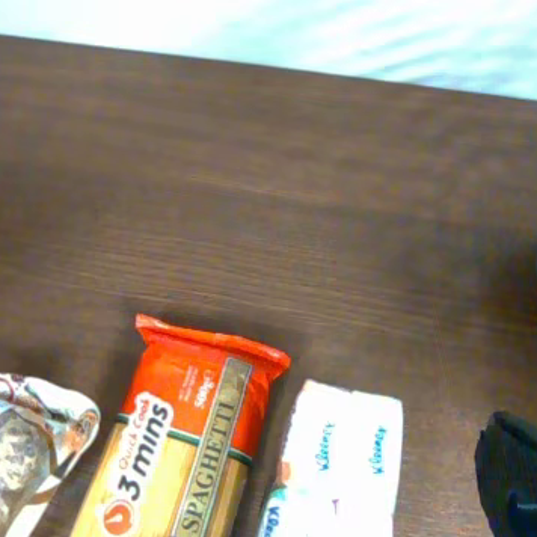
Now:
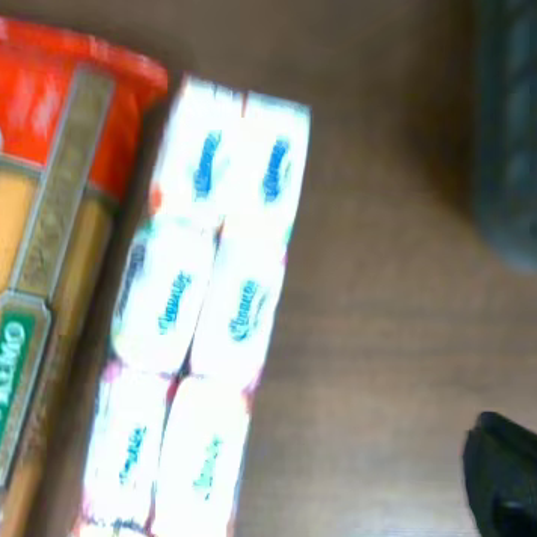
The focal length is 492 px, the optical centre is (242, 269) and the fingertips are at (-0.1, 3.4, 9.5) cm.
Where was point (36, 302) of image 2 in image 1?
out of view
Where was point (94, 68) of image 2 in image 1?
[237, 359]
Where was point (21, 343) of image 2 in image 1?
out of view
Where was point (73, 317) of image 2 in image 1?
out of view
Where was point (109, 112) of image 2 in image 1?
[247, 390]
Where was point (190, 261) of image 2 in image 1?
[315, 525]
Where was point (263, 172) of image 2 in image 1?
[369, 454]
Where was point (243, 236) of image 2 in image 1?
[356, 503]
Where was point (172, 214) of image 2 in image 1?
[300, 487]
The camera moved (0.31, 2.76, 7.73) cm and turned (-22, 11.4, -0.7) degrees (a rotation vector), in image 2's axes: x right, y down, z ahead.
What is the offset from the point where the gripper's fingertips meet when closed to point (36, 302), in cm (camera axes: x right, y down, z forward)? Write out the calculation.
In image 1: out of view, so can't triangulate
Depth ≈ 20.2 cm
Right of the camera = (x - centre x) · depth / focal length = (36 - 242) · 20.2 / 492 = -8.5 cm
Down from the camera = (y - centre y) · depth / focal length = (302 - 269) · 20.2 / 492 = 1.4 cm
From the fingertips = (right, down, depth) - fingertips = (-8.5, 1.4, 20.2) - (-0.1, 3.4, 9.5) = (-8.4, -2.0, 10.7) cm
Between the fingers? no
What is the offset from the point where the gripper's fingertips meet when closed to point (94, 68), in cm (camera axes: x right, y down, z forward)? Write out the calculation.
In image 1: (237, 359)
Lens distortion: small
With the camera's turn undone = (237, 359) rotated by (22, -11.4, 0.7) degrees = (136, 166)
Disparity in y = 166 - 68 = 98 px
Pixels from centre = 166 - 269 = -103 px
Depth = (focal length · move down - pixels from centre · move ahead) / disparity = (492 · 2.76 - (-103) · 7.73) / 98 = (1357.92 - (-796.19)) / 98 = 2154.11 / 98 = 22.0 cm
Right of the camera = (x - centre x) · depth / focal length = (94 - 242) · 22.0 / 492 = -6.6 cm
Down from the camera = (y - centre y) · depth / focal length = (68 - 269) · 22.0 / 492 = -9.0 cm
From the fingertips = (right, down, depth) - fingertips = (-6.6, -9.0, 22.0) - (-0.1, 3.4, 9.5) = (-6.5, -12.4, 12.5) cm
Between the fingers? no
